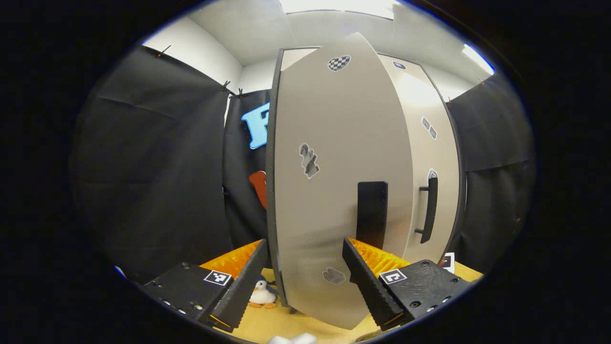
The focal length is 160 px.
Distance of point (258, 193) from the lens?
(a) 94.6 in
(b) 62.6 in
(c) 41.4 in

(c)

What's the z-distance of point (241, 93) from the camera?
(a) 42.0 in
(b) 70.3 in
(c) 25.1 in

(a)

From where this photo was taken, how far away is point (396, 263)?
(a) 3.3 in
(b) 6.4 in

(a)

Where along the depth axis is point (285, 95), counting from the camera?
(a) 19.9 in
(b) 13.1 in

(b)

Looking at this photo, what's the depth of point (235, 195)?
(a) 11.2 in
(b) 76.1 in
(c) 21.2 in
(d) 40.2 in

(d)

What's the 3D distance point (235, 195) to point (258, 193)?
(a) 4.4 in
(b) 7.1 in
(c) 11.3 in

(b)

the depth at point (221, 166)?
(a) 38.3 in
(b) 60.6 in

(a)

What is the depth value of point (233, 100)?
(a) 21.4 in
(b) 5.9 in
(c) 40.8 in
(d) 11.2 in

(c)

